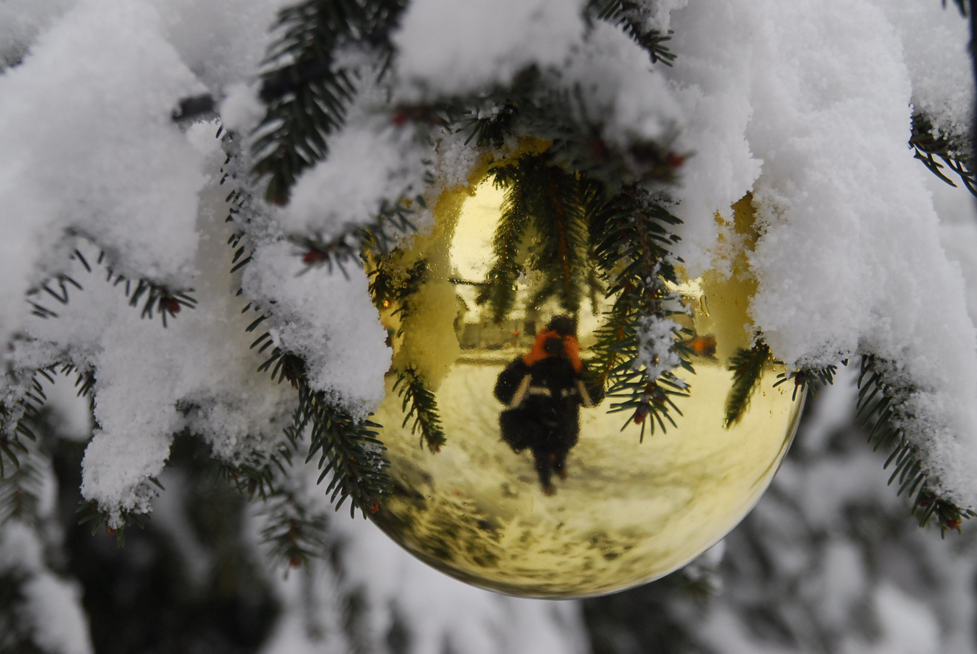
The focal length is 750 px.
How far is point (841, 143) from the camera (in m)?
0.220
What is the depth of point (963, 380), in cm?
22.1
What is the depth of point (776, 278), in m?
0.207
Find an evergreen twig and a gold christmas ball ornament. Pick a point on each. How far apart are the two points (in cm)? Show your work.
Evergreen twig: at (635, 301), depth ≈ 18.5 cm
Gold christmas ball ornament: at (563, 398), depth ≈ 20.4 cm
Gap in the image plane ≈ 3.0 cm
Depth gap = 20.4 − 18.5 = 1.9 cm
Straight-line distance = √(gap in the image plane² + depth gap²) = √(3.0² + 1.9²) = 3.6 cm
